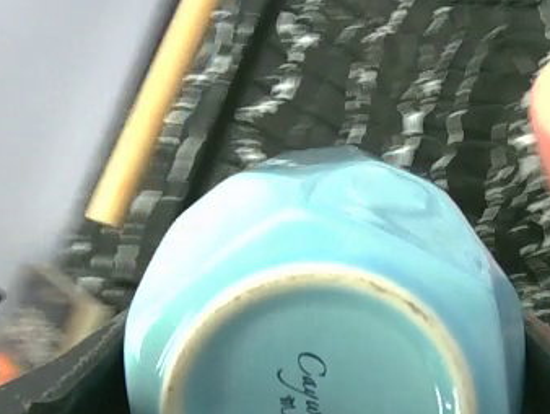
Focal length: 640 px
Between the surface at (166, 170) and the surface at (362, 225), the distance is 593 mm.
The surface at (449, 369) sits 91 mm from the camera.
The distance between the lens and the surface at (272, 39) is 633 mm.
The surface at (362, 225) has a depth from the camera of 97 mm.
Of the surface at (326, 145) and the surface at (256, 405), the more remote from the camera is the surface at (326, 145).
